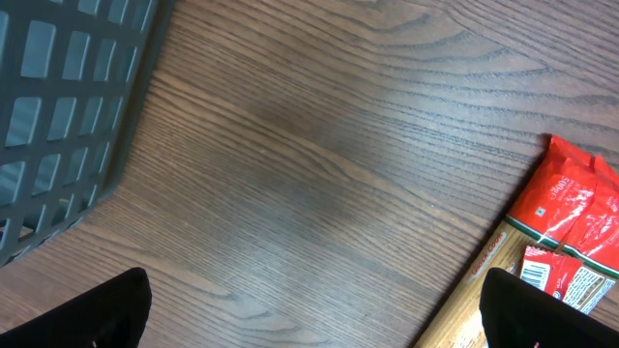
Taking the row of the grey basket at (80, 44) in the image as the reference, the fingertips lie below it.
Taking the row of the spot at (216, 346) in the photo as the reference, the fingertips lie above it.
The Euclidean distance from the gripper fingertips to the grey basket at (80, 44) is 175 millimetres.
